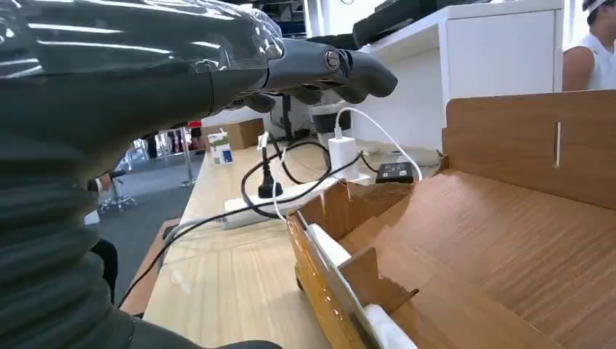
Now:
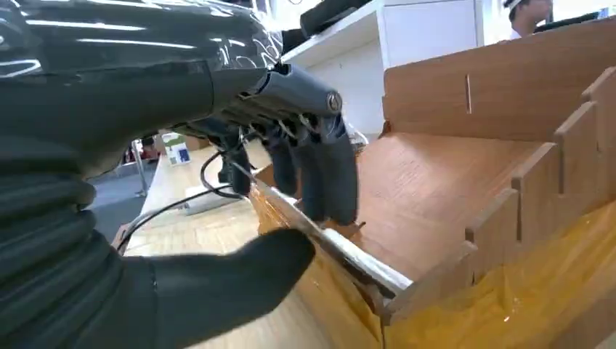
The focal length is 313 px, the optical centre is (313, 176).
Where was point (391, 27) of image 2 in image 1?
[453, 42]
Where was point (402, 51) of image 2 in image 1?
[464, 69]
